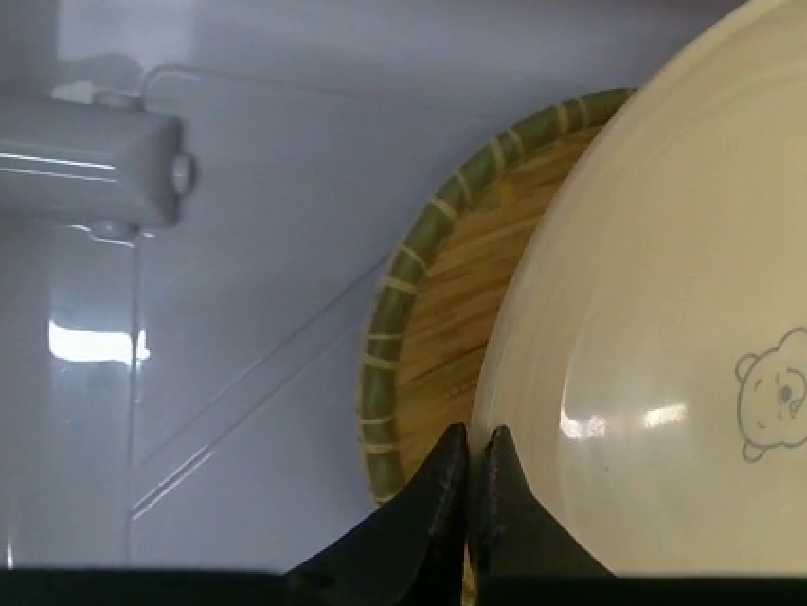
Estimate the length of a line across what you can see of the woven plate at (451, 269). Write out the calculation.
Actual span ≈ 10.7 cm
Edges: (365, 469), (542, 110)
Span in pixels = √((542 − 365)² + (469 − 110)²) = 400 px
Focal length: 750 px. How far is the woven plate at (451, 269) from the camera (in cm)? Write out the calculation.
Depth = focal length × actual span / span in pixels = 750 × 10.7 / 400 = 20.1 cm
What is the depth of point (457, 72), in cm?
22.7
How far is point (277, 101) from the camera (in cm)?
21.0
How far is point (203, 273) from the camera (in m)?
0.208
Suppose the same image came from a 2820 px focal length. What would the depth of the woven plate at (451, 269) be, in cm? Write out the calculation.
Depth = focal length × actual span / span in pixels = 2820 × 10.7 / 400 = 75.4 cm
